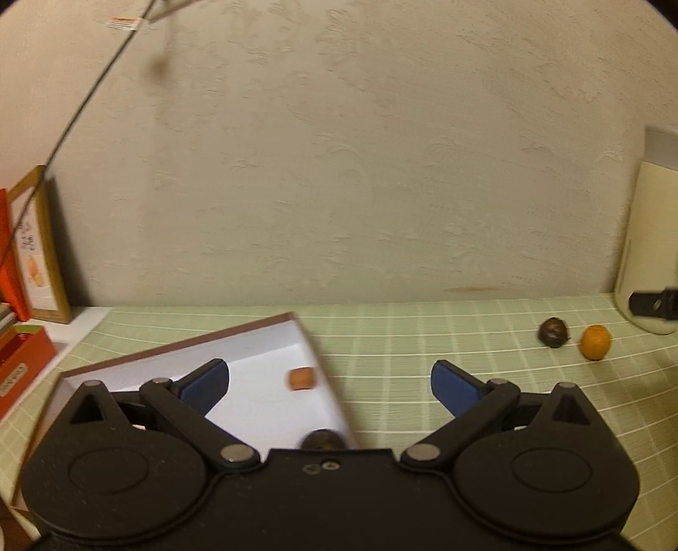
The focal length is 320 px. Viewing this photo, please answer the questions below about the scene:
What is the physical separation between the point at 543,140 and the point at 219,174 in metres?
0.435

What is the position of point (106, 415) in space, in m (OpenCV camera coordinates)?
(-0.060, 0.034, 0.063)

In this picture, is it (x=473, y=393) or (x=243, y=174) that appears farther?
(x=243, y=174)

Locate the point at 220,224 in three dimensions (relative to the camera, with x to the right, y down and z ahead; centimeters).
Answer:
(-16.3, -9.0, 43.4)

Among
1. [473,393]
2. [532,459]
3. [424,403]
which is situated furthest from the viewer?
[424,403]

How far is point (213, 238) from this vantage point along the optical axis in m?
0.446

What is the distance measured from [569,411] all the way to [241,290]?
1.511ft

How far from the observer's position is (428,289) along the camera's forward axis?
426 millimetres

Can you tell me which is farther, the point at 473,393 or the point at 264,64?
the point at 264,64

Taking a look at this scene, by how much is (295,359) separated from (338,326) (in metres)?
0.077

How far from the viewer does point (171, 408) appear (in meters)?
0.076

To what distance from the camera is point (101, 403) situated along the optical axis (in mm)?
68

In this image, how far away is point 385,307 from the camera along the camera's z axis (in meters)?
0.411

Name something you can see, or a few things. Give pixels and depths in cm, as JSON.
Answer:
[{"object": "box", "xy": [263, 352], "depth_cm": 35.2}]

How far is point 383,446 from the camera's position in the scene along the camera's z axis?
22.9 centimetres

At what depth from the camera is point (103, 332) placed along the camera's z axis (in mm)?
434

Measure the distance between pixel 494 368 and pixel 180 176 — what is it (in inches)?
18.68

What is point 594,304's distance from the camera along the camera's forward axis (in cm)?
33.4
